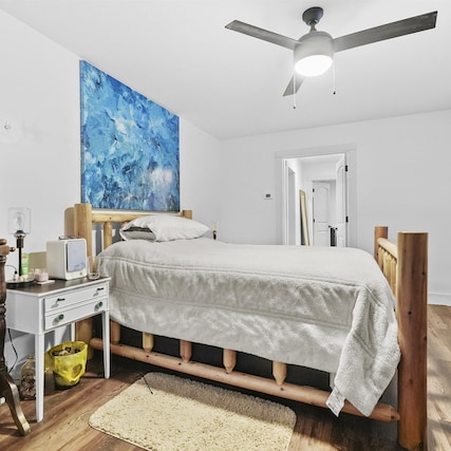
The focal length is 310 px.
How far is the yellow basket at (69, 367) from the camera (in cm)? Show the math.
Endpoints: (66, 341), (66, 388)
True size ≈ 28.5 cm
Apparent size = 388 − 341 = 47 px
Distance from the camera = focal length × true size / apparent size = 310 × 28.5 / 47 = 188.0 cm
